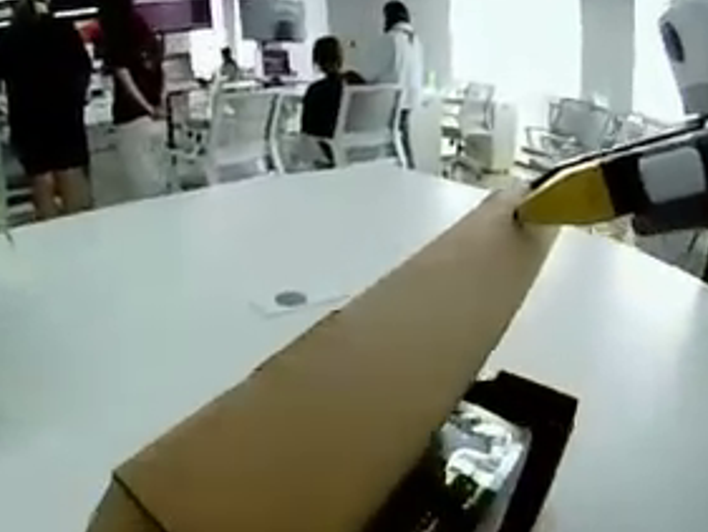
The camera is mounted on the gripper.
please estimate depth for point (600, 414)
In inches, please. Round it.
It's 18 inches away.
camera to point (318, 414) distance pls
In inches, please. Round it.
Close to 4 inches.
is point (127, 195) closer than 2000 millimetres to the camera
No.
